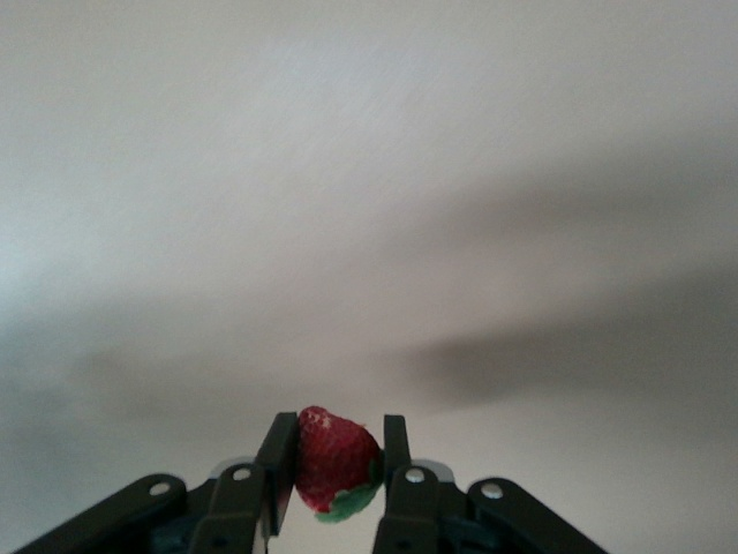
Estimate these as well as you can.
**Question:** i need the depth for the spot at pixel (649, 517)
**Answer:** Roughly 22.9 centimeters

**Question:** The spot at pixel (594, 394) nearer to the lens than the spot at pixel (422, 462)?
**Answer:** Nope

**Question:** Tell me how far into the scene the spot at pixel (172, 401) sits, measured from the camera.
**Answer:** Roughly 28.8 centimeters

